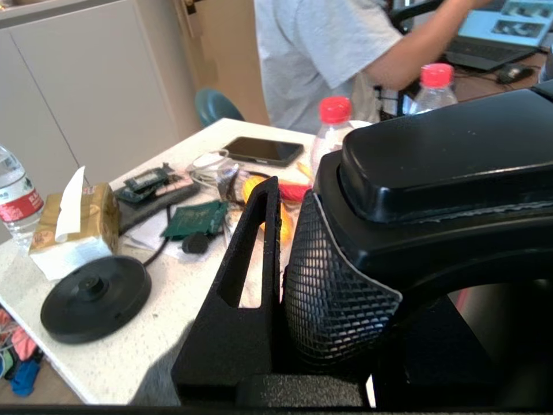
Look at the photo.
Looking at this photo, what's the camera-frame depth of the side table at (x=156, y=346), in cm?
The side table at (x=156, y=346) sits about 41.9 cm away.
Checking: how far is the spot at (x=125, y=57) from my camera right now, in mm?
I'd estimate 1769 mm.
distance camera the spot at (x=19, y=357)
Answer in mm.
It's 1353 mm away.
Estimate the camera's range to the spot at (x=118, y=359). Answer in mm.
413 mm, roughly.
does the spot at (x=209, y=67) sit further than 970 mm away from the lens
yes
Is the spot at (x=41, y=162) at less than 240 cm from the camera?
yes
